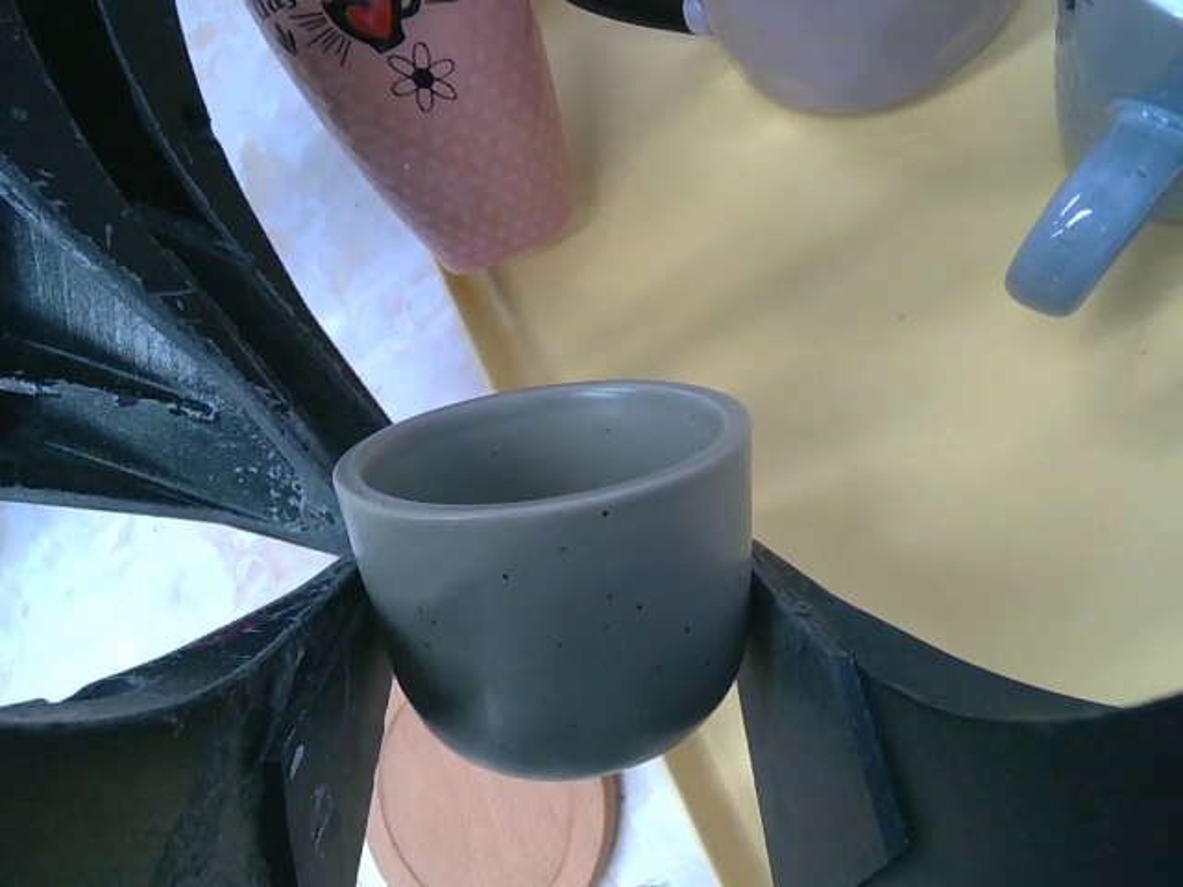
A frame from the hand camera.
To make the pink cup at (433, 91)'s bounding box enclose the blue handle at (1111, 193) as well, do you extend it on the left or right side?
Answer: Right.
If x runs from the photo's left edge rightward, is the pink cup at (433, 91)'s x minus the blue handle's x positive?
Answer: No.
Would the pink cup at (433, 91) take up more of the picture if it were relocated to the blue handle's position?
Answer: Yes.
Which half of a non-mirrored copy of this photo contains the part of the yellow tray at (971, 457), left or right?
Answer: Right.
